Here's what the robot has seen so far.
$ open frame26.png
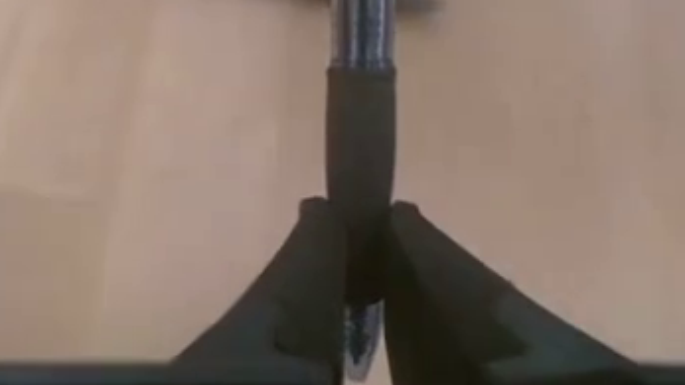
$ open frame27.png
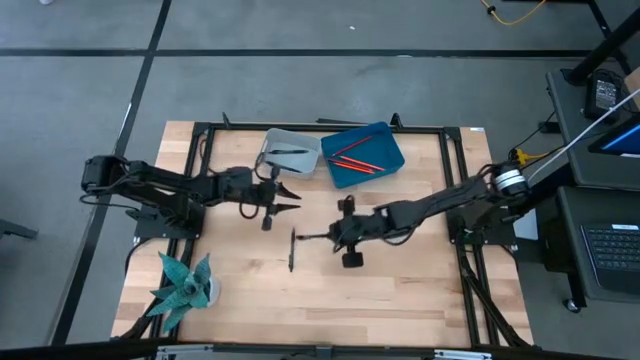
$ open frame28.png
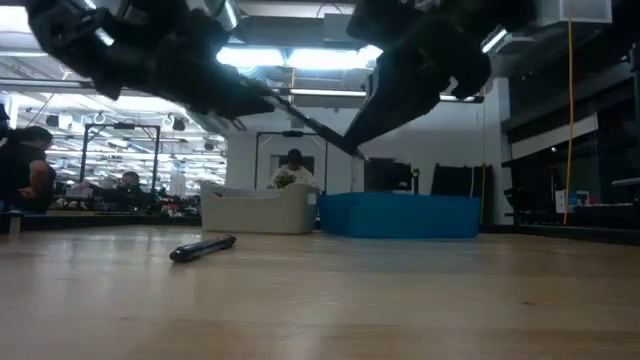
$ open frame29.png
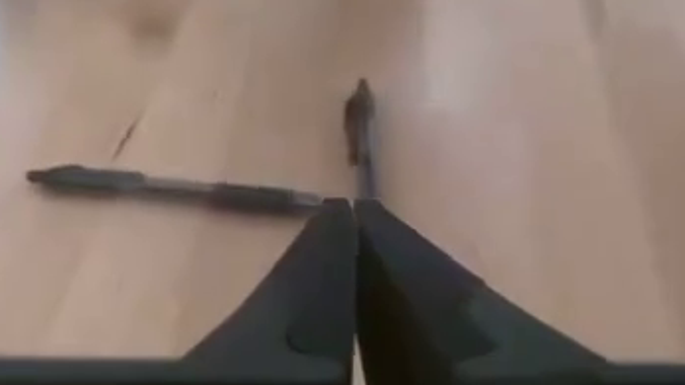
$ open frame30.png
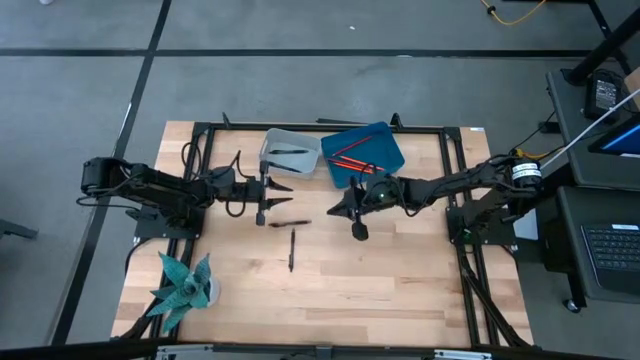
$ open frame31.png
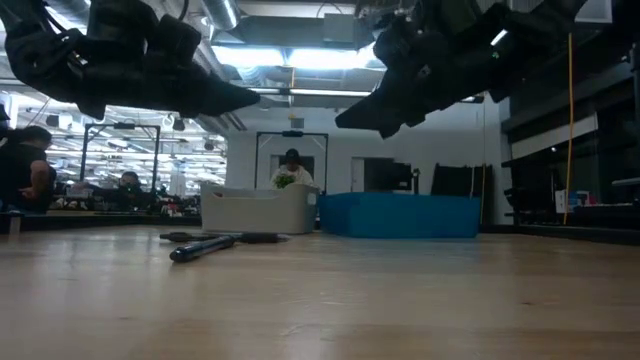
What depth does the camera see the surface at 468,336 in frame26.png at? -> about 7 cm
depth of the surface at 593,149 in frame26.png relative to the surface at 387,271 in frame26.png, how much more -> about 15 cm
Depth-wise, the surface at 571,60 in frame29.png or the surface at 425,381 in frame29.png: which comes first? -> the surface at 425,381 in frame29.png
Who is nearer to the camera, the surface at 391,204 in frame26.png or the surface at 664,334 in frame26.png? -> the surface at 391,204 in frame26.png
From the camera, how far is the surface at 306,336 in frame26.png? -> about 6 cm
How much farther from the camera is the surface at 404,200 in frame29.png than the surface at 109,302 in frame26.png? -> 10 cm
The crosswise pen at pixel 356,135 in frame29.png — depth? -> about 31 cm
